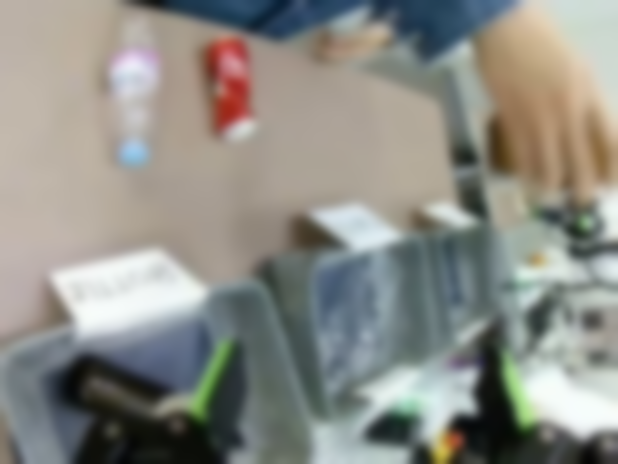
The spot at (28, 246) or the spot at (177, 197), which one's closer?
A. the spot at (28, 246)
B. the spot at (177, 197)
A
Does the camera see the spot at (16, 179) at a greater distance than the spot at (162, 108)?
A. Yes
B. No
B
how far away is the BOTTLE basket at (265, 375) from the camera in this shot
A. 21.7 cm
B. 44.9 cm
B
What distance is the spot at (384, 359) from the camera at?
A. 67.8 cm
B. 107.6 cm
A
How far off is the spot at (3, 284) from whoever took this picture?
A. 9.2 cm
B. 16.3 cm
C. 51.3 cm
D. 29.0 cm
D
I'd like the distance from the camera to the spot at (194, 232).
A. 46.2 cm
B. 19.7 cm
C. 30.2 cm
A
